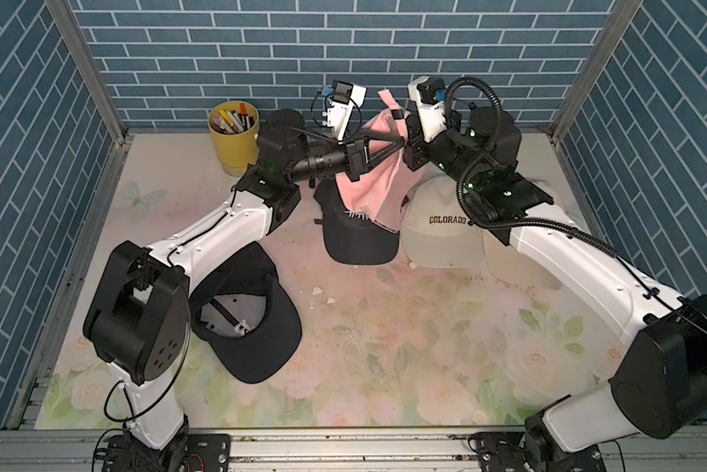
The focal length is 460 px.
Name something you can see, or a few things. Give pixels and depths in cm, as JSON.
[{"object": "black baseball cap", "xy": [241, 305], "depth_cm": 91.6}, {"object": "yellow pen holder cup", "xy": [232, 139], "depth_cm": 104.8}]
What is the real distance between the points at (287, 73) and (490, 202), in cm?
67.7
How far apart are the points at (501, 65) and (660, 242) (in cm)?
50.1
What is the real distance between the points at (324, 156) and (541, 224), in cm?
30.8
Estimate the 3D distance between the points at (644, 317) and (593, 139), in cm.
79.4
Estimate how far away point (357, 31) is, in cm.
104.0
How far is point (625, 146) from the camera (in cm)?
100.5
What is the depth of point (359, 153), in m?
0.679
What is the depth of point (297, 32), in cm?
104.4
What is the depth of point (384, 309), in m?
0.919
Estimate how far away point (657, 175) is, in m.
0.912
